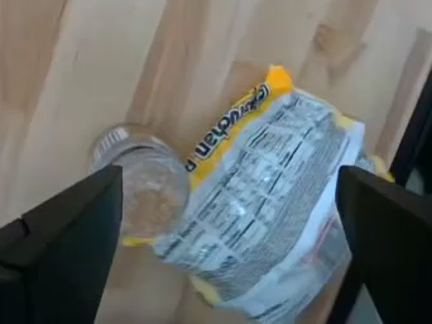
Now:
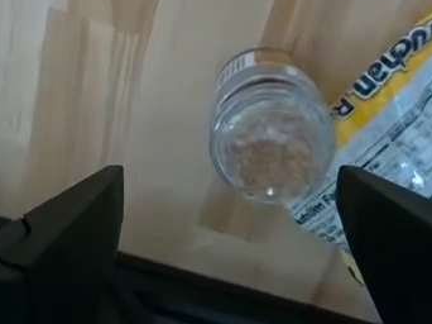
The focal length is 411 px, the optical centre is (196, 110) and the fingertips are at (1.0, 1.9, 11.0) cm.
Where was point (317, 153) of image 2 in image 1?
[180, 198]
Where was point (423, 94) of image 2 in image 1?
[240, 153]
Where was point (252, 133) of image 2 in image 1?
[136, 185]
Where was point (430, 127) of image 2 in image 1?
[245, 175]
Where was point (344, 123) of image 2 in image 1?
[191, 176]
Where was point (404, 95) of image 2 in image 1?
[228, 155]
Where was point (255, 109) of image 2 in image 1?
[138, 167]
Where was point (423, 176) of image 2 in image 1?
[245, 209]
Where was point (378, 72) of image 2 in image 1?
[211, 140]
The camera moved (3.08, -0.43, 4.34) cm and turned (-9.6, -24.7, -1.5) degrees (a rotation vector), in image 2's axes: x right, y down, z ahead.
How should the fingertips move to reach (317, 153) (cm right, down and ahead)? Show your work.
In image 1: (180, 198)
Lens distortion: small
Corrected for the turn = (180, 198) rotated by (9.6, 24.7, 1.5) degrees = (363, 133)
Disparity in x = 363 - 317 = 46 px
Pixels from centre = 363 - 196 = 167 px
Depth = (focal length * move right - pixels from centre * move ahead) / disparity = (411 * 3.08 - 167 * 4.34) / 46 = (1265.88 - 724.78) / 46 = 541.1 / 46 = 11.8 cm
Right of the camera = (x - centre x) * depth / focal length = (317 - 196) * 11.8 / 411 = 3.5 cm
Down from the camera = (y - centre y) * depth / focal length = (153 - 110) * 11.8 / 411 = 1.2 cm
From the fingertips = (right, down, depth) - fingertips = (3.5, 1.2, 11.8) - (1.0, 1.9, 11.0) = (2.5, -0.7, 0.8) cm
Is that point where the fingertips would close? maybe
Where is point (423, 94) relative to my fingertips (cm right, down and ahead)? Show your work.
In image 1: (240, 153)
Lens distortion: small, but the shift is too small to rely on once the turn is undone
Depth by eye ≈ 14.3 cm
Right of the camera = (x - centre x) * depth / focal length = (423 - 196) * 14.3 / 411 = 7.9 cm
Down from the camera = (y - centre y) * depth / focal length = (94 - 110) * 14.3 / 411 = -0.6 cm
From the fingertips = (right, down, depth) - fingertips = (7.9, -0.6, 14.3) - (1.0, 1.9, 11.0) = (6.9, -2.5, 3.3) cm
Is that point where the fingertips would close? no
